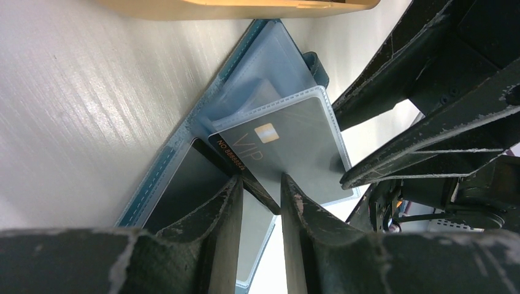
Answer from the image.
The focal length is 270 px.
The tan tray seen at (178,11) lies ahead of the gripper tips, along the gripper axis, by 1.5 centimeters.
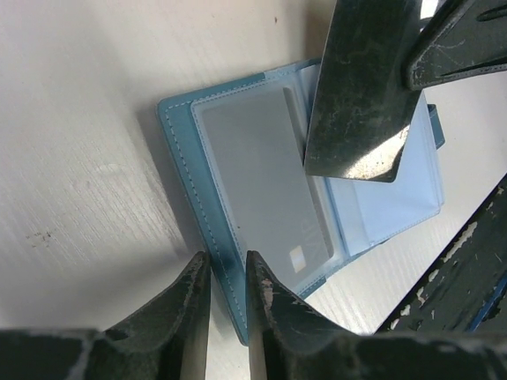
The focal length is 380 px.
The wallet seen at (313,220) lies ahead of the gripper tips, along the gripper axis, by 2.9 centimeters.
